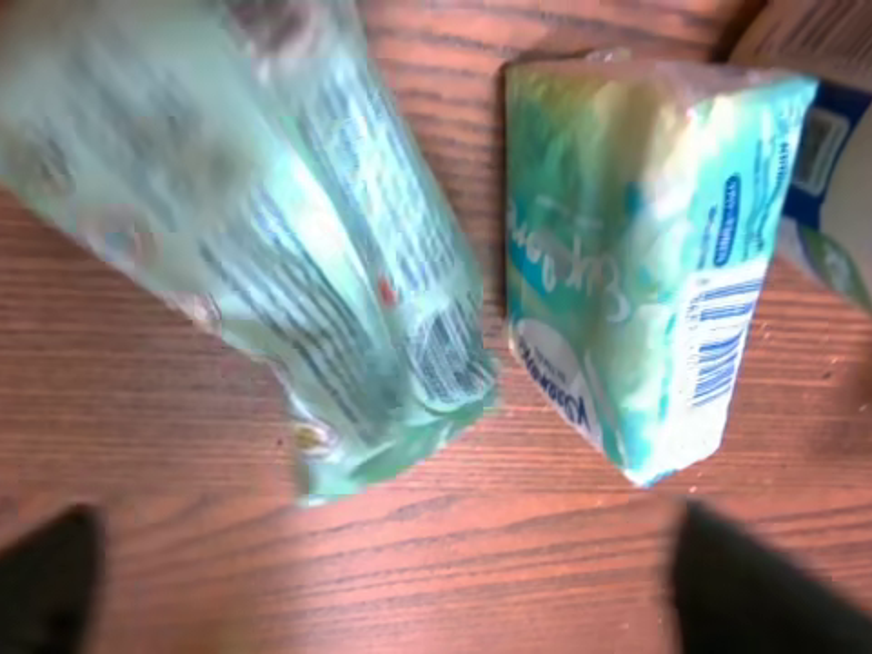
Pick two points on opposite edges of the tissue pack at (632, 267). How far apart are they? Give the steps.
True span ~ 5.1 cm
Endpoints: (505, 250), (762, 285)
Apparent span = sqrt((762 - 505)**2 + (285 - 250)**2) = 259 px
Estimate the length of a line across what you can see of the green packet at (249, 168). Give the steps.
True span ~ 6.1 cm
Endpoints: (136, 281), (366, 53)
Apparent span = sqrt((366 - 136)**2 + (281 - 53)**2) = 324 px
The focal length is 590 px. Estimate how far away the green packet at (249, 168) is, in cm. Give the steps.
Distance = focal length * true span / apparent span = 590 * 6.1 / 324 = 11.1 cm
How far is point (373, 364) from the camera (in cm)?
12.3
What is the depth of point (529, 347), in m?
0.14
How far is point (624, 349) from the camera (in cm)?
10.4
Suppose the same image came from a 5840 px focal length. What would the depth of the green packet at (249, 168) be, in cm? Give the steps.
Distance = focal length * true span / apparent span = 5840 * 6.1 / 324 = 110.0 cm
